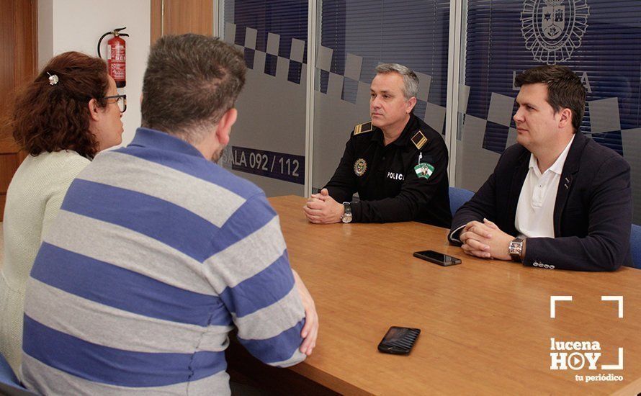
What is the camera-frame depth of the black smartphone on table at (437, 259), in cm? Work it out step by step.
Edges: (416, 251), (458, 264)
Real size across the view ~ 14.4 cm
Size in the image = sqrt((458 - 416)**2 + (264 - 251)**2) = 44 px
Focal length ~ 680 px
Depth = focal length * real size / size in the image = 680 * 14.4 / 44 = 222.5 cm
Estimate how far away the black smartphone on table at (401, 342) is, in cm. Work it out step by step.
Edges: (377, 349), (420, 330)
Real size across the view ~ 10.4 cm
Size in the image = sqrt((420 - 377)**2 + (349 - 330)**2) = 47 px
Depth = focal length * real size / size in the image = 680 * 10.4 / 47 = 150.5 cm
